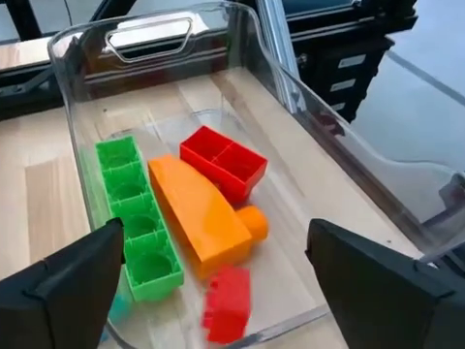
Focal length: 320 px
Q: relative to the hollow red brick @ x=224, y=163, is the long green brick @ x=131, y=218 left or right in the picture?
A: Left.
Q: Could you work out how the small red brick @ x=226, y=302 must move to reach the long green brick @ x=131, y=218, in terms of the camera's left/right, up/down and forward/back? Measure in millimetres.
A: Left: 59 mm, then up: 42 mm, then forward: 36 mm.
Q: Does the hollow red brick @ x=224, y=163 need to move down or up in the image so that it reaches the small red brick @ x=226, y=302?
A: Down.
Q: Which vertical direction in the image is the orange brick @ x=199, y=211 from the small red brick @ x=226, y=302? Answer up or down.
A: Up.
